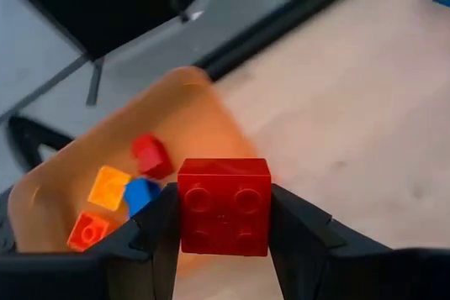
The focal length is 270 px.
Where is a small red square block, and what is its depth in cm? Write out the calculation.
Position in the image: (155, 166)
Endpoints: (141, 135), (160, 179)
Size in pixels = sqrt((160 - 141)^2 + (179 - 135)^2) = 48 px
Physical size ≈ 4.2 cm
Distance from the camera = focal length * physical size / size in pixels = 270 * 4.2 / 48 = 23.6 cm
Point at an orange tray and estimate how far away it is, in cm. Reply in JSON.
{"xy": [177, 110], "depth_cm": 25.2}
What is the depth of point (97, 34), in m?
1.313
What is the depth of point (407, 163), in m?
0.195
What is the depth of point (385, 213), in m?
0.191
